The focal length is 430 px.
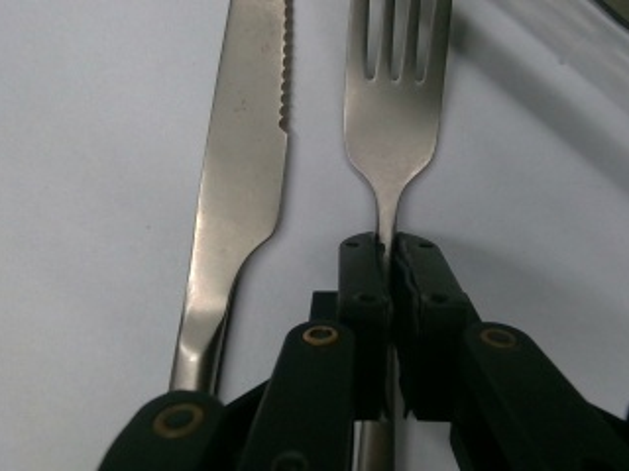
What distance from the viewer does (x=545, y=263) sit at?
103 millimetres

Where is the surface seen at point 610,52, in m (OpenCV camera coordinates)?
(0.071, -0.044, 0.098)

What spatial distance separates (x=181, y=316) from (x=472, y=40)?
10.1 cm

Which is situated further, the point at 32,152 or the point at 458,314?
the point at 32,152

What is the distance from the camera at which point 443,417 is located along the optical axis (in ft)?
0.25

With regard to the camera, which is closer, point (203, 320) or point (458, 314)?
point (458, 314)

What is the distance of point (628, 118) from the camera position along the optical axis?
0.324 feet

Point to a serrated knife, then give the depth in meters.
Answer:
[234,185], 0.110 meters

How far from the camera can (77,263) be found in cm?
11.6

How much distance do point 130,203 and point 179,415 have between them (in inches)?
2.82

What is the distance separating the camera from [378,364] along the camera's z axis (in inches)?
2.91

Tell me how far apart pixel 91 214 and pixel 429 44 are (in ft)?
0.31

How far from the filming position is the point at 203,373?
11.3cm

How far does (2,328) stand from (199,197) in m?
0.07

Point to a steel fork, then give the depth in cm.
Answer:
(394, 108), 8.8 cm

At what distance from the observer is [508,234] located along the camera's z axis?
0.10 m

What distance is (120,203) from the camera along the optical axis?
11.4 centimetres

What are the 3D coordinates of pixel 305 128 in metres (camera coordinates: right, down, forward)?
(-0.002, -0.027, 0.107)
